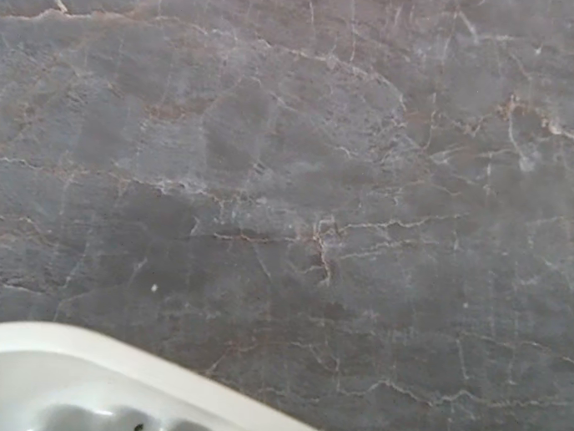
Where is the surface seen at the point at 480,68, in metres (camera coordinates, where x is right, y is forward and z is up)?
(0.076, 0.219, 0.054)

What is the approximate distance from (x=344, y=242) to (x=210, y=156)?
5.6 centimetres

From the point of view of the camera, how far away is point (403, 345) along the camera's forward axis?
0.621ft

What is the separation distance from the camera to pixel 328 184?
0.666ft

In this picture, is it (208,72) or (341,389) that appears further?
(208,72)

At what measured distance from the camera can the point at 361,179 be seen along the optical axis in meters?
0.20

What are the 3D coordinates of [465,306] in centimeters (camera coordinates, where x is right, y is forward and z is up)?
(6.3, 19.4, -3.0)

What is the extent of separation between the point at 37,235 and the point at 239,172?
0.233 feet

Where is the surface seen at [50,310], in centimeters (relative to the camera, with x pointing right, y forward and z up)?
(-7.7, 18.6, -2.9)

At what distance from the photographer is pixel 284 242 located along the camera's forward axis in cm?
19.6

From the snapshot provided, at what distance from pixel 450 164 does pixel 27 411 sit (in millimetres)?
160

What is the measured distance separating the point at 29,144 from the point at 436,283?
150 mm

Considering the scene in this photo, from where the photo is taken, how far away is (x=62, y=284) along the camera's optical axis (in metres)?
0.19

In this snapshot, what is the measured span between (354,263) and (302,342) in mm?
31

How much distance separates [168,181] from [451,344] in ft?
0.37

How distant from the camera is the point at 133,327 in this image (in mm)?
186

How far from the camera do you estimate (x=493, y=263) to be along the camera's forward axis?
0.652 feet

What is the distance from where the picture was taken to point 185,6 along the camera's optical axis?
0.716 ft

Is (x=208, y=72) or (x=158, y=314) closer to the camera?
(x=158, y=314)

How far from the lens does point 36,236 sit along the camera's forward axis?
0.19 metres
